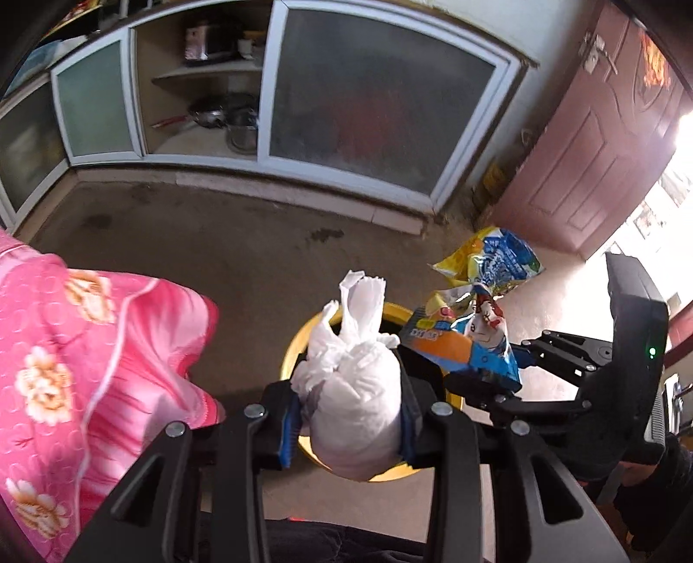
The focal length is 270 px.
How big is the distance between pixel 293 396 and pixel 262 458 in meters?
0.029

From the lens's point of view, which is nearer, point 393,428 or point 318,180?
point 393,428

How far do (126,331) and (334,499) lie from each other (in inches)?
21.54

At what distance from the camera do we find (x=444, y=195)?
75.8 cm

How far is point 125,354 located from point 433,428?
0.202 metres

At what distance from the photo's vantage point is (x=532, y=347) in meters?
0.174

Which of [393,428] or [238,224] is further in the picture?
[238,224]

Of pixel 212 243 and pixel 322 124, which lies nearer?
pixel 322 124

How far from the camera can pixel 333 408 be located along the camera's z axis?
0.269ft

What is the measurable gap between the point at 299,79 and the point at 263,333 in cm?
68.1

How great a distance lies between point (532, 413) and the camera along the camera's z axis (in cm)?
11.7

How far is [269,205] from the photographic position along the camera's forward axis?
88.3 centimetres

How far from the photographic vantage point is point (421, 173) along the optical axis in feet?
2.414

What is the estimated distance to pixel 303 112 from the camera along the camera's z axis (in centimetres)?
61.5

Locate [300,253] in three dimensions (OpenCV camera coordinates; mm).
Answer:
(-139, -125, 794)

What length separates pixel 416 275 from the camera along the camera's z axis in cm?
84.8

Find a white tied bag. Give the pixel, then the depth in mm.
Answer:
(355, 390), 83 mm

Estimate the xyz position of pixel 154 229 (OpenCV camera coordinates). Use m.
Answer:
(-0.662, -0.226, 0.727)
